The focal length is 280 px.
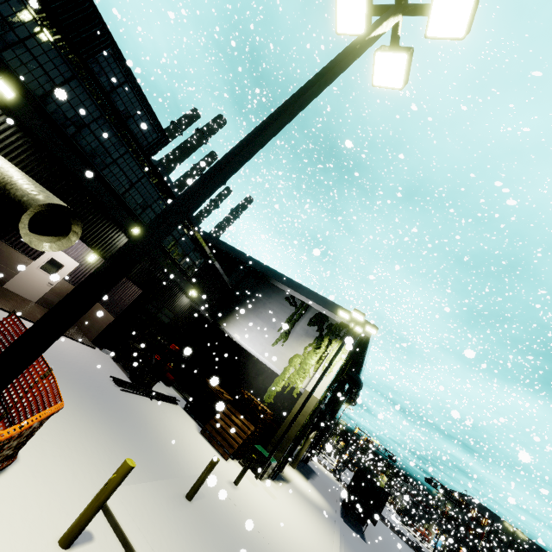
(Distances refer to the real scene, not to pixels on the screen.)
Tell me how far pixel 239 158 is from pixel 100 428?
27.7ft

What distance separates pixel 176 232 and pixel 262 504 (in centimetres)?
1308

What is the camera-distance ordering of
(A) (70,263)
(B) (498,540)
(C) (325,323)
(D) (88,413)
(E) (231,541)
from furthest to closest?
(B) (498,540) > (C) (325,323) > (A) (70,263) > (D) (88,413) > (E) (231,541)

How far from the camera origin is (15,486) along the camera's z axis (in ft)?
14.5

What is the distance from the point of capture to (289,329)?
63.9 ft

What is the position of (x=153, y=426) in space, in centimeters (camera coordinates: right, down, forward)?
(-463, 571, 1047)

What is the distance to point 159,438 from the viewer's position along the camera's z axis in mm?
9930

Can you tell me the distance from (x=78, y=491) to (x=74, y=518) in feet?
2.15

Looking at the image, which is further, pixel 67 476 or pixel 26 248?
pixel 26 248

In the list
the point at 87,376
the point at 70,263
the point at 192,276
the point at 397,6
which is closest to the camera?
the point at 397,6

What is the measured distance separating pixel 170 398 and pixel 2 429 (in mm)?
9849

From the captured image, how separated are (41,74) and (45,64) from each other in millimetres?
319

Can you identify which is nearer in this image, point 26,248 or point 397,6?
point 397,6

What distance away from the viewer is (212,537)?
6750mm

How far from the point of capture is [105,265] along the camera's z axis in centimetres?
277

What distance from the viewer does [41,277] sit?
12523mm

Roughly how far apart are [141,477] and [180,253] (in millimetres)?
11047

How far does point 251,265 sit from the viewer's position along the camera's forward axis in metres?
22.0

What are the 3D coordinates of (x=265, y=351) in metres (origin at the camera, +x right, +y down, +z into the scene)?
(-0.75, 5.23, 19.11)

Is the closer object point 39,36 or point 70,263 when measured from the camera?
point 39,36

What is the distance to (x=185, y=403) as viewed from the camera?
55.9 feet

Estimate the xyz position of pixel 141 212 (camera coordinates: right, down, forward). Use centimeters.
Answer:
(-626, -296, 1288)

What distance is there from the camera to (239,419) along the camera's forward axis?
14.6m
